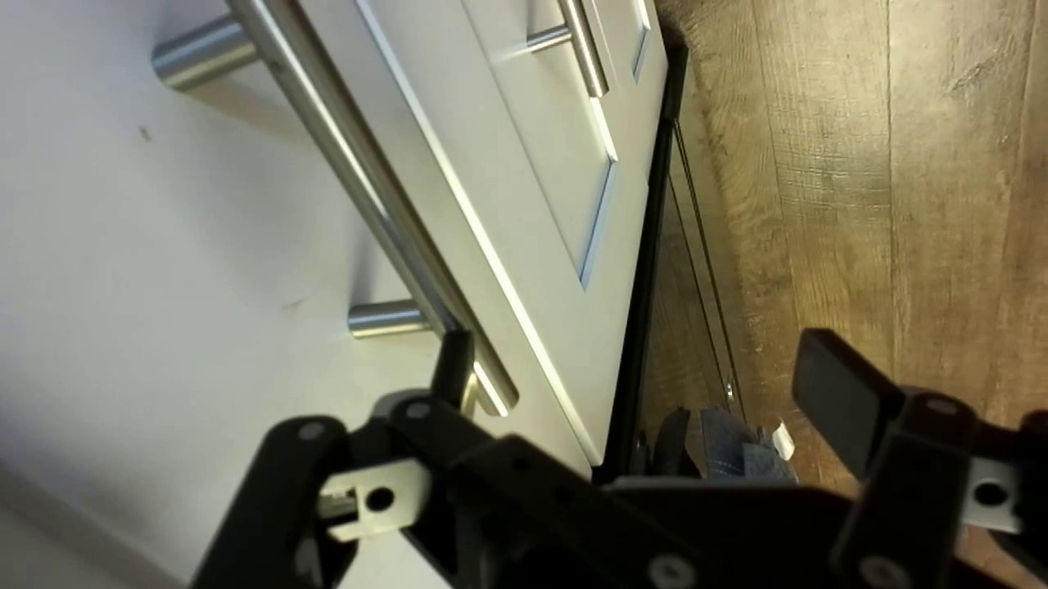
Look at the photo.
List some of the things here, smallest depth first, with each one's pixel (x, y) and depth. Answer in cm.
- metal bar handle: [277, 33]; 11.1 cm
- white cabinet: [182, 273]; 12.3 cm
- metal bar handle: [576, 29]; 31.6 cm
- dark gray cloth: [713, 443]; 52.7 cm

